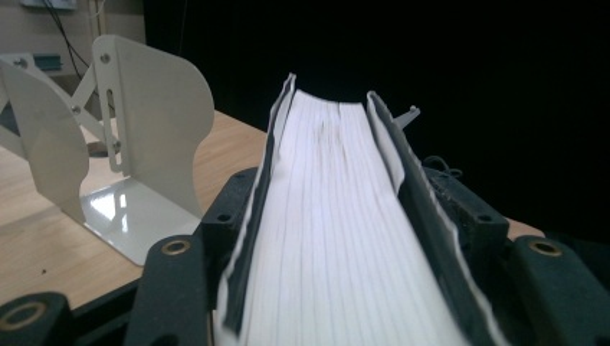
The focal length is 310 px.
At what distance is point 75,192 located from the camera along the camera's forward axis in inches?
10.80

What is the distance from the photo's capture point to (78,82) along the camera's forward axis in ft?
4.987

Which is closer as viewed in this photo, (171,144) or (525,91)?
(171,144)

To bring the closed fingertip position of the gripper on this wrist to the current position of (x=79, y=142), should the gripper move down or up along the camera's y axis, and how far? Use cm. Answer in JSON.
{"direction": "up", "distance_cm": 3.1}

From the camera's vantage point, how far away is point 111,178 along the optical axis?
1.270 ft

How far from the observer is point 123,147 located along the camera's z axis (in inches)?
14.63

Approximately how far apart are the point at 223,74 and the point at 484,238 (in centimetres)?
162.3

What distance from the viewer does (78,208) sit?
0.284 meters

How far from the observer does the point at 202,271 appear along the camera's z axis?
0.197ft

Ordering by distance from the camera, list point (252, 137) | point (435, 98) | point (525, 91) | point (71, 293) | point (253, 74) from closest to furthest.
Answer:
point (71, 293)
point (252, 137)
point (525, 91)
point (435, 98)
point (253, 74)

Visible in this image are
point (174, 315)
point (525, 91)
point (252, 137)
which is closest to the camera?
point (174, 315)

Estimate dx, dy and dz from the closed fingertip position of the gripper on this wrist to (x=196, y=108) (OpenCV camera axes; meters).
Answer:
(-0.112, -0.068, 0.181)

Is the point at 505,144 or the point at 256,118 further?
the point at 256,118

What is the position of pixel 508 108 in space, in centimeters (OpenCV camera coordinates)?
(52.1, -16.5, 79.4)

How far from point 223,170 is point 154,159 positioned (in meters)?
0.116

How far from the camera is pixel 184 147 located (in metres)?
0.325

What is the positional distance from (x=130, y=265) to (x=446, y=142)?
863mm

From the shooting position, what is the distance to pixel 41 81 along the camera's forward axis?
0.748ft

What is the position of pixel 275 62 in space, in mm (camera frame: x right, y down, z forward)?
(-123, -457, 1290)

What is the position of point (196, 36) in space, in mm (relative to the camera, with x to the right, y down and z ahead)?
(-494, -619, 1411)

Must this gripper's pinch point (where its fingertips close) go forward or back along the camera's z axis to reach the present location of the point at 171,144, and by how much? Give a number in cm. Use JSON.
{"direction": "forward", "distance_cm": 22.0}

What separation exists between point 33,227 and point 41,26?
1.369 m

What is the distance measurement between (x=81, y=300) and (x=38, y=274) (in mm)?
49

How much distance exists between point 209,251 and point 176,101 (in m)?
0.267

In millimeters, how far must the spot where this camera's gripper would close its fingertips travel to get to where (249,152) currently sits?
428

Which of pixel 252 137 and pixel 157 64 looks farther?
pixel 252 137

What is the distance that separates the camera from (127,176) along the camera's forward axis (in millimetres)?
393
